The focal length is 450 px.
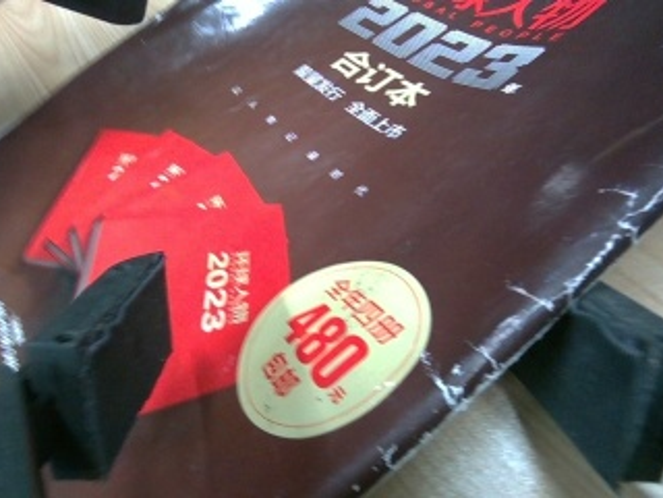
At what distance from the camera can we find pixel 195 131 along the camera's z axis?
0.16m

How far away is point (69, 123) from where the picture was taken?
182 mm

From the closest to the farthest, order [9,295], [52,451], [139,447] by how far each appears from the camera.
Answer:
[52,451] < [139,447] < [9,295]

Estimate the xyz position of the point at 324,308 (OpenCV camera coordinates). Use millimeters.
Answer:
(-2, 15, 112)

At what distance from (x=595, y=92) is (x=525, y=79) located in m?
0.03

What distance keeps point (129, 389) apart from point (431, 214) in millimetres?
69

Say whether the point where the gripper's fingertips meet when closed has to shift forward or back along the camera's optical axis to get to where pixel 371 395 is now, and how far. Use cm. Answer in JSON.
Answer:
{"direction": "back", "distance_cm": 2.6}

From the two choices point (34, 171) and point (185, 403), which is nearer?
point (185, 403)

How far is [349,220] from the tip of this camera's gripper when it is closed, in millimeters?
20

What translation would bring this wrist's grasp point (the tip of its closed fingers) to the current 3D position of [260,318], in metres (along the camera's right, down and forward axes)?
(-0.018, 0.011, 0.002)

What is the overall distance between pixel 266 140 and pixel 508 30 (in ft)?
0.29

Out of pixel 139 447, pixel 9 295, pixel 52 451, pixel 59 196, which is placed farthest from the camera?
pixel 59 196

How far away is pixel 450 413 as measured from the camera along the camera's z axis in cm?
8.2

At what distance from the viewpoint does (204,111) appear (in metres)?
0.17

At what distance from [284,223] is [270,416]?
0.05 meters

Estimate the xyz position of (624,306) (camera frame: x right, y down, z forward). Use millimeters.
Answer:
(46, 9, 74)

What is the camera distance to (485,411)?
0.10 metres

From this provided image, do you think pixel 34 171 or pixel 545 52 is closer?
pixel 545 52

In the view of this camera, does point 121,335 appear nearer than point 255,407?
Yes

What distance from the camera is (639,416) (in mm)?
64

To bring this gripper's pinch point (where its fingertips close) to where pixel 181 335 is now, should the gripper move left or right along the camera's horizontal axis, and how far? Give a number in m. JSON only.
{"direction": "left", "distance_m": 0.036}

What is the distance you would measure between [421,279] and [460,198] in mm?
23

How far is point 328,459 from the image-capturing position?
0.08 metres

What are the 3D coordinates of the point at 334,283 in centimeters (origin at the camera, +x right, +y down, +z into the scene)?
(0.1, 0.8, 11.1)

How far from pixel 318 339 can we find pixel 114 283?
48 millimetres

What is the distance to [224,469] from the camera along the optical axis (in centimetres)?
9.8

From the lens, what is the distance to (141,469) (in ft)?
0.30
